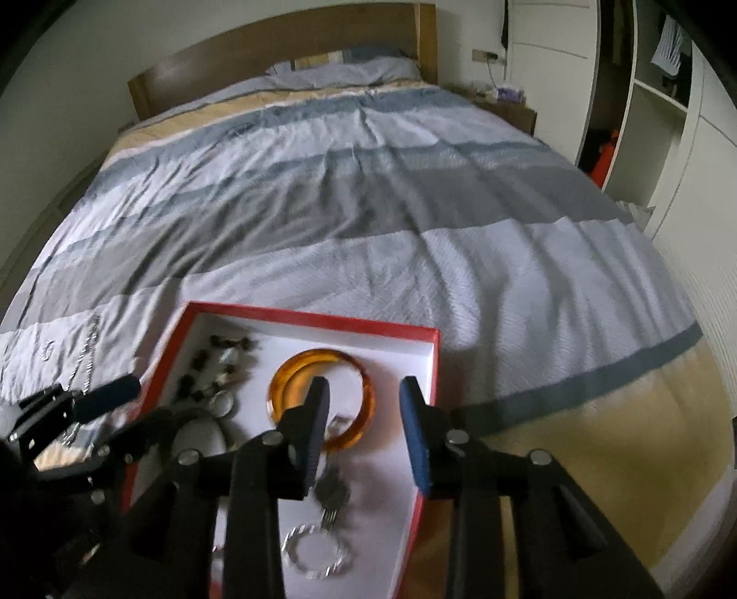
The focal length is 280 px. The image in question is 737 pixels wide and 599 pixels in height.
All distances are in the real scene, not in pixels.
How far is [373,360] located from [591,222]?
1.094 ft

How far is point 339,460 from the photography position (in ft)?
0.538

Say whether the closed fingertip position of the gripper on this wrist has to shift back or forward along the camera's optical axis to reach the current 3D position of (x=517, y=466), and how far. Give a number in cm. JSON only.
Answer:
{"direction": "back", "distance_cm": 6.2}

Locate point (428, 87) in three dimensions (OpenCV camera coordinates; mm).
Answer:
(251, -879, 840)

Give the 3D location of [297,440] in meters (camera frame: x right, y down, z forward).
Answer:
(-0.021, 0.041, 0.081)

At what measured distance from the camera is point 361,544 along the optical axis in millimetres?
131

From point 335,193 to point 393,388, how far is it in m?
0.259

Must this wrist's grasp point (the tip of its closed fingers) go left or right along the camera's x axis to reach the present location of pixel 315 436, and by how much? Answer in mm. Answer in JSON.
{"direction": "left", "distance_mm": 18}

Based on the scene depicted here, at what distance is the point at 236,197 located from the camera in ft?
1.221

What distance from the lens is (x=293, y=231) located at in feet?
0.974

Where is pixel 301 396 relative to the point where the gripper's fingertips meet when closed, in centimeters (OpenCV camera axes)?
(-4.6, 2.5, 6.3)

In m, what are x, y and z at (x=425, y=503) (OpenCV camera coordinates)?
(0.036, 0.115, 0.138)

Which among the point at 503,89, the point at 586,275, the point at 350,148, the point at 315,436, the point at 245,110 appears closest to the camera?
the point at 315,436

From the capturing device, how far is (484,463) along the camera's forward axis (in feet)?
0.218

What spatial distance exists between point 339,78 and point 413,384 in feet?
4.527

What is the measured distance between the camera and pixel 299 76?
37.93 inches

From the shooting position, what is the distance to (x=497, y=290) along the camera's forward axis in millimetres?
223

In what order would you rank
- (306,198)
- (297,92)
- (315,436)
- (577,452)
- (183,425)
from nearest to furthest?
1. (315,436)
2. (577,452)
3. (183,425)
4. (306,198)
5. (297,92)

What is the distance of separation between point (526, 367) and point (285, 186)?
371mm

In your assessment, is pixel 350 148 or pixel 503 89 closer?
pixel 350 148

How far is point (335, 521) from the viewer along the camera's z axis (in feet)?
0.465

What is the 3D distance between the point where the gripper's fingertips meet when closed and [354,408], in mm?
62

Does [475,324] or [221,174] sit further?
[221,174]

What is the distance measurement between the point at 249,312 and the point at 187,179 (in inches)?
19.26

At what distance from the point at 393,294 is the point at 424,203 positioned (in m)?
0.143

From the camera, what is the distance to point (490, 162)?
0.374 meters

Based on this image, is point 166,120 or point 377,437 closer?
point 377,437
